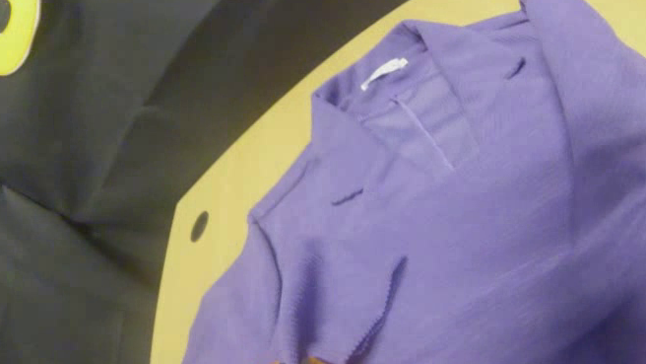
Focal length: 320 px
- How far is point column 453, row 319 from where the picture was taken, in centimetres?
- Around 12.7 centimetres.
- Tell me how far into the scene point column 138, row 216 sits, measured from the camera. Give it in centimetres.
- Approximately 72.7 centimetres.
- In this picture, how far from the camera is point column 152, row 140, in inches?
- The depth is 21.5 inches.
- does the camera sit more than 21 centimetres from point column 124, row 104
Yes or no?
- Yes.
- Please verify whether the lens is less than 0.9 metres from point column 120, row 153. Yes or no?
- Yes.
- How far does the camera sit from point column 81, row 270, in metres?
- Point column 81, row 270 sits about 0.766 metres away.
